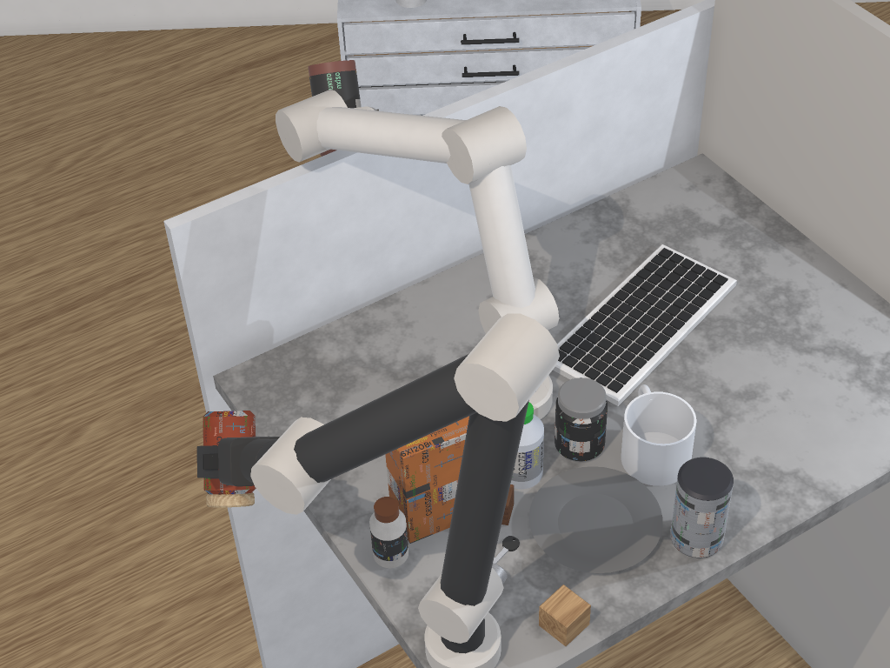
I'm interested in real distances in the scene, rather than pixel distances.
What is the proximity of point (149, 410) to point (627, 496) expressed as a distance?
1652 mm

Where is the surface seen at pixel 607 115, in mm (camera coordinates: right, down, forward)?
(246, -330, 2208)

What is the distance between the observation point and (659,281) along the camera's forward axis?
2133mm

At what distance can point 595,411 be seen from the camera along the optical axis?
185.5cm

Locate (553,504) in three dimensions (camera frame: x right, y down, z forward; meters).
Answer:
(0.138, 0.217, 1.861)

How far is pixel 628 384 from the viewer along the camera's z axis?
1996 millimetres

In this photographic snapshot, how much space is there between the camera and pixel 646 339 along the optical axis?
2050mm

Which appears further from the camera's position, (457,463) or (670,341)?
(670,341)

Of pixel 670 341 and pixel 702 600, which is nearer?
pixel 670 341

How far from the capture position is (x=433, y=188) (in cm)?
209.5

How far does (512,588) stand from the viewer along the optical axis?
5.855 ft

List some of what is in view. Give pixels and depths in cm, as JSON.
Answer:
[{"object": "bottle", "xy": [388, 533], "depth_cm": 176.3}, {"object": "keyboard", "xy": [641, 322], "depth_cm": 207.8}]

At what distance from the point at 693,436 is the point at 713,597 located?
3.615ft

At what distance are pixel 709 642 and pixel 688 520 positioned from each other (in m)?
1.117

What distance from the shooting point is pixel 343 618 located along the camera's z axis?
2.651 meters

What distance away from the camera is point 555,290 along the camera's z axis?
2.151m

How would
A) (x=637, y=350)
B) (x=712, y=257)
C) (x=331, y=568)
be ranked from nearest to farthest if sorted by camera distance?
(x=637, y=350) < (x=712, y=257) < (x=331, y=568)

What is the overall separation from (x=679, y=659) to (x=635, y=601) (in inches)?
41.99
